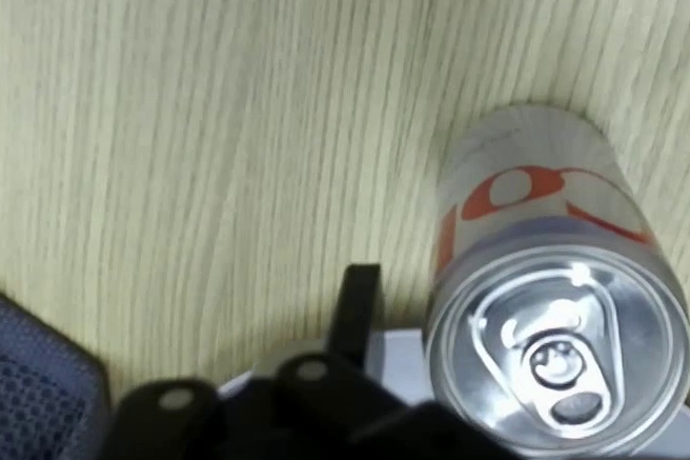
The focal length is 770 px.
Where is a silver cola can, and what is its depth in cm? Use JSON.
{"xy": [557, 330], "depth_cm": 15.4}
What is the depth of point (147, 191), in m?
0.266
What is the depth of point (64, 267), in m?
0.278
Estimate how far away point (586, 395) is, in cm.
15.9
